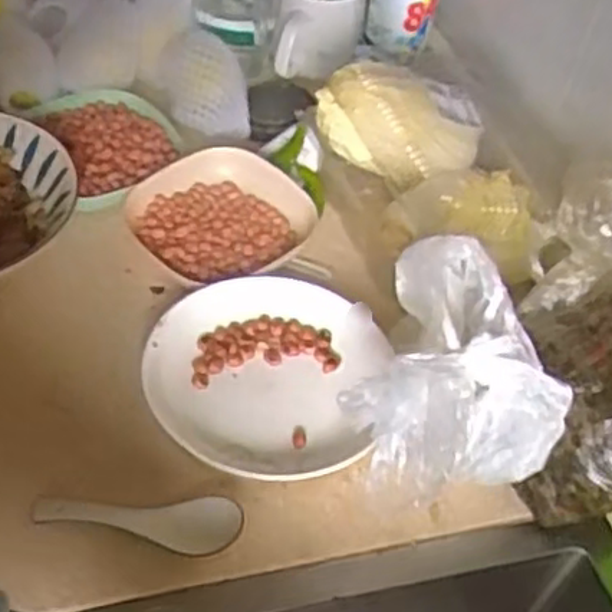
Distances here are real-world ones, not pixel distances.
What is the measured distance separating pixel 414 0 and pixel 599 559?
508 mm

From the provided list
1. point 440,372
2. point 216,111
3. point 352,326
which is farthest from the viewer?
point 216,111

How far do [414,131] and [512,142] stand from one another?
0.343ft

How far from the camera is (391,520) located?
570mm

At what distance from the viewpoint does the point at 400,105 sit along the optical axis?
2.374 ft

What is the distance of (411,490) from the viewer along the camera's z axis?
50.7 centimetres

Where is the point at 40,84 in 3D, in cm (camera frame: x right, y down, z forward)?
(-26.0, -21.5, 86.2)

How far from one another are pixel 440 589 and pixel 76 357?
31.3cm

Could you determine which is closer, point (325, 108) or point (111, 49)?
point (325, 108)

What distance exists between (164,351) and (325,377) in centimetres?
12.0

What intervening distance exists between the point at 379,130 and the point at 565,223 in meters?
0.214

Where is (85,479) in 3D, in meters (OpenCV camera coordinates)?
(-0.153, 0.120, 0.584)

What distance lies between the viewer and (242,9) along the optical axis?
876mm

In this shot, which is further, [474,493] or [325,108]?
[325,108]

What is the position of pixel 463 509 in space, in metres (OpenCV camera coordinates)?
(0.105, 0.138, 0.590)

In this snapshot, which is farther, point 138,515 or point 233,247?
point 233,247

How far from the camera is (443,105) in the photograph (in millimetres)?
718

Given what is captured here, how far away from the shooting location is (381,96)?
0.716 m

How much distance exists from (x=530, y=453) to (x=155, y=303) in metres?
0.310

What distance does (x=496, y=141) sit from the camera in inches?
31.11

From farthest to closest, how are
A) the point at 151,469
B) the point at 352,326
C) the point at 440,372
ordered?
the point at 352,326, the point at 151,469, the point at 440,372

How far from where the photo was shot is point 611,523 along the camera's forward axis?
0.584m

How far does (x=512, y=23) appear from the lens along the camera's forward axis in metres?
0.933
